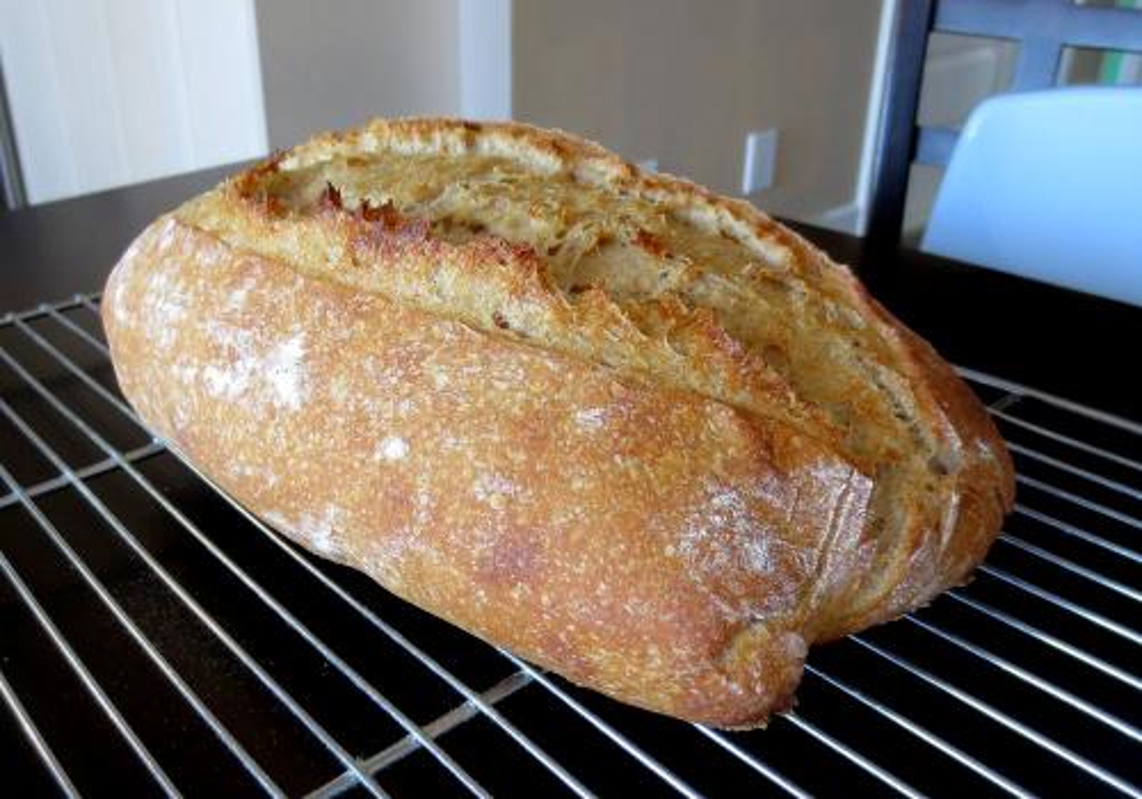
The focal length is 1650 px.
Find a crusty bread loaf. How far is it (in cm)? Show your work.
Position in the image: (563, 407)
Opposite edges: (124, 256), (987, 544)
Size in the image = √((987 - 124)² + (544 - 256)²) = 910 px
Physical size ≈ 23.0 cm
Depth = focal length × physical size / size in the image = 1650 × 23.0 / 910 = 41.7 cm
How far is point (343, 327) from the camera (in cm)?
43.4
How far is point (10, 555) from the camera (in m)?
0.451
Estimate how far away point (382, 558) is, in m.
0.419
